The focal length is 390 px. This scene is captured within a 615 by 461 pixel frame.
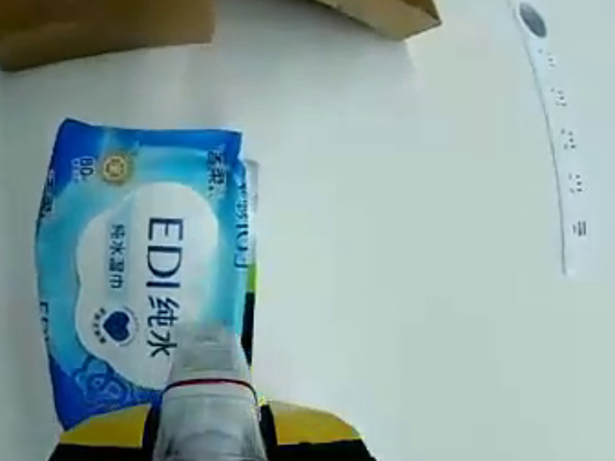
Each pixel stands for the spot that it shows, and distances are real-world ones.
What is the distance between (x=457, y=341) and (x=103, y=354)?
24.1cm

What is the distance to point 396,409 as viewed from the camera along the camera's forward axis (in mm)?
254

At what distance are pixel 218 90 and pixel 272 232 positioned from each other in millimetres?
99

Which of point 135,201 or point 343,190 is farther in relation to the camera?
point 343,190

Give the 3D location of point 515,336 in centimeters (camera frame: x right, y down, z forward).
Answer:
(18.2, 8.4, 28.4)

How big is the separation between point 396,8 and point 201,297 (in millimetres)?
206

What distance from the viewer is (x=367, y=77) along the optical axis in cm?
25.9

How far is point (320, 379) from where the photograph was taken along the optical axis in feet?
0.790

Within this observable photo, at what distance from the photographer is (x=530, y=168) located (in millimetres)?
294

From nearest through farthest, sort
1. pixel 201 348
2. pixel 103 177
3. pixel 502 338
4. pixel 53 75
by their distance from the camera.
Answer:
1. pixel 201 348
2. pixel 103 177
3. pixel 53 75
4. pixel 502 338

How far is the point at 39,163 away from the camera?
20.3cm

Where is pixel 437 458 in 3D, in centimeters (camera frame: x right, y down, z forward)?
(11.8, 18.0, 26.4)

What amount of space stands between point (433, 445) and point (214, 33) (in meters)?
0.347

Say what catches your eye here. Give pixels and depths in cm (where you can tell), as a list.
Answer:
- clear plastic bottle (208, 447)
- counter (444, 265): 26.6 cm

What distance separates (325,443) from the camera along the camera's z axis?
86 millimetres

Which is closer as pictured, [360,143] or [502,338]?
[360,143]

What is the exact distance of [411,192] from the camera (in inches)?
10.31

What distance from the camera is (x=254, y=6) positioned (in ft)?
0.794
